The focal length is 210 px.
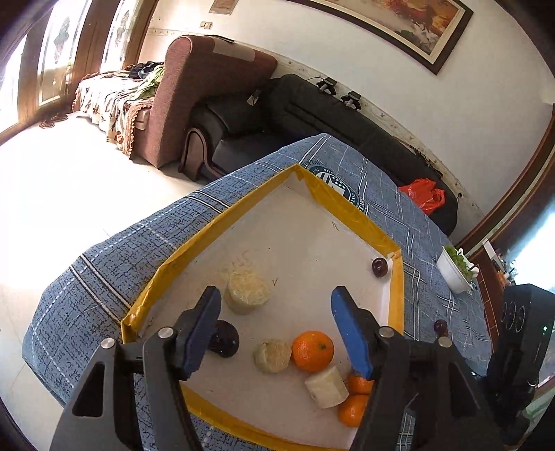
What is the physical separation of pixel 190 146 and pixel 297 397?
142.9 cm

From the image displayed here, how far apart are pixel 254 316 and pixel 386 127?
179.8 cm

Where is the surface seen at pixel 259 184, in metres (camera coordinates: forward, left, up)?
(0.308, 0.025, 0.072)

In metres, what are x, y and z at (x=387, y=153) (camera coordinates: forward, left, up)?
(1.327, -0.806, 0.583)

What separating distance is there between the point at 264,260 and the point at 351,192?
0.963ft

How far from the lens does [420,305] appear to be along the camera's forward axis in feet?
1.052

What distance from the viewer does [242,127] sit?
3.934 feet

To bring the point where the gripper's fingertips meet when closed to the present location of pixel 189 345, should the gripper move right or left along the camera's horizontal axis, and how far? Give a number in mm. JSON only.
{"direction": "left", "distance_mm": 31}

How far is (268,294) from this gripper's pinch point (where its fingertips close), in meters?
0.041

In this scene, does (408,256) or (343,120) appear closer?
(408,256)

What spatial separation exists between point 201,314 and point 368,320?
7.1cm

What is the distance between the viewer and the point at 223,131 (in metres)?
1.109

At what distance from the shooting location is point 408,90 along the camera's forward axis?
1.166m

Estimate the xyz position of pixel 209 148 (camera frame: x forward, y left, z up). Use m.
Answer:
(1.190, 0.412, 0.520)

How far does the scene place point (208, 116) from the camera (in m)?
1.071

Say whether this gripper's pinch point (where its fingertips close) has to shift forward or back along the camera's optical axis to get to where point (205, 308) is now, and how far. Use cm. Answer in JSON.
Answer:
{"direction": "back", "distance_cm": 4.5}

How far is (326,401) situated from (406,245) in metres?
0.408

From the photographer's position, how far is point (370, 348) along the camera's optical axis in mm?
64

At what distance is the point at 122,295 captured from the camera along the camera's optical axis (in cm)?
13.0

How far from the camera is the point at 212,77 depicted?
0.983 metres

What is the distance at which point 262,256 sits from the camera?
227mm

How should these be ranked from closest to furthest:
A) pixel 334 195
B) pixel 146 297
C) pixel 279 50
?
pixel 146 297 → pixel 334 195 → pixel 279 50

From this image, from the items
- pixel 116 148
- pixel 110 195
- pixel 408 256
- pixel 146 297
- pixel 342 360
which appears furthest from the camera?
pixel 116 148

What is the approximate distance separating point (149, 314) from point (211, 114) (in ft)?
4.052

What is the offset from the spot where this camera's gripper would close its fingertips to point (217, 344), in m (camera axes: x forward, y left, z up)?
(0.003, 0.042, -0.044)

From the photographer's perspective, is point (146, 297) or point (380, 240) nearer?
point (146, 297)

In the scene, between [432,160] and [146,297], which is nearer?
[146,297]
